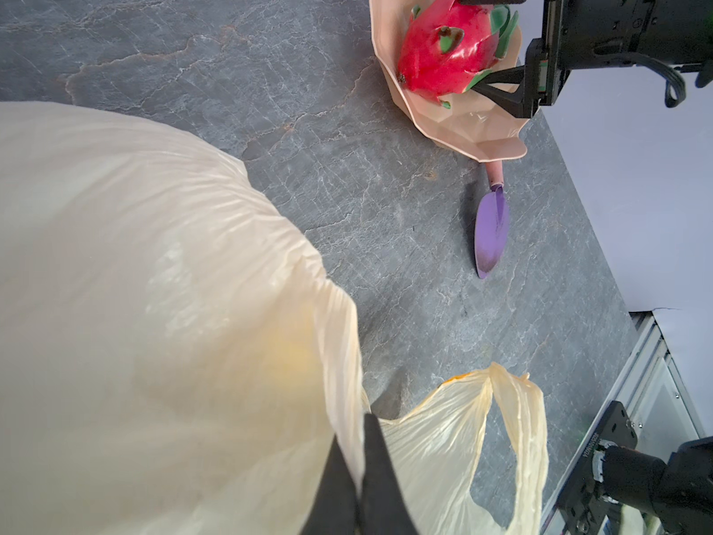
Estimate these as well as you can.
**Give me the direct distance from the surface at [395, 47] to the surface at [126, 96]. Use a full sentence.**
A straight line from the surface at [395, 47] to the surface at [126, 96] would be 26.6 centimetres long.

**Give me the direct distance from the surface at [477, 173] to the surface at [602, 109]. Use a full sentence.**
A straight line from the surface at [477, 173] to the surface at [602, 109] would be 26.0 centimetres long.

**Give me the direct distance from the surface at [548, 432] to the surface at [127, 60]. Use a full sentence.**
A straight line from the surface at [548, 432] to the surface at [127, 60] would be 58.4 centimetres long.

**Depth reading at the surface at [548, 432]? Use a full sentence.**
The distance from the camera to the surface at [548, 432] comes out to 39.5 centimetres.

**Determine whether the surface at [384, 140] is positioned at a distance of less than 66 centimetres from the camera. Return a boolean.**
True

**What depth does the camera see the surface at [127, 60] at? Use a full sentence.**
The photo places the surface at [127, 60] at a depth of 23.9 centimetres.

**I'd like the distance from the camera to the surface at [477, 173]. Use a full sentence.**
The surface at [477, 173] has a depth from the camera of 41.6 centimetres.

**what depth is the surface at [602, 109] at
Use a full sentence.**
The distance between the lens and the surface at [602, 109] is 48.1 centimetres.

